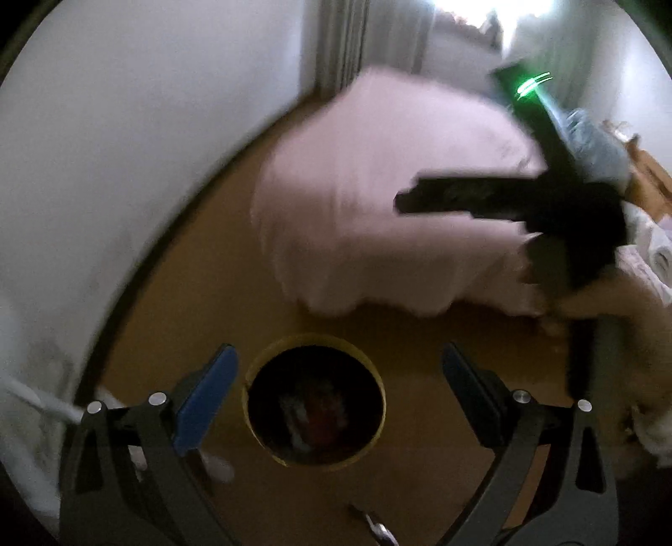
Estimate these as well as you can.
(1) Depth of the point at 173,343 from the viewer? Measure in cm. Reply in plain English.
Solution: The point at 173,343 sits 67.8 centimetres from the camera.
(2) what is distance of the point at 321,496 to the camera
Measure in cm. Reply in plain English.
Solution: As far as I can tell, the point at 321,496 is 46.0 centimetres from the camera.
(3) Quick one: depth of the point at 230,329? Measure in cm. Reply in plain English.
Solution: The scene depth at the point at 230,329 is 72.7 centimetres.
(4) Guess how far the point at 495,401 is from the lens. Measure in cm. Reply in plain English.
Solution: The range from the camera to the point at 495,401 is 6.7 centimetres.
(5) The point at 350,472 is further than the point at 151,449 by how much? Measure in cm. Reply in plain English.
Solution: The front-to-back separation from the point at 151,449 back to the point at 350,472 is 45.1 centimetres.
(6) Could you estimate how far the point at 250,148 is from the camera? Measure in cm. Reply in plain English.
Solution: Seen from the camera, the point at 250,148 lies at a depth of 137.4 centimetres.
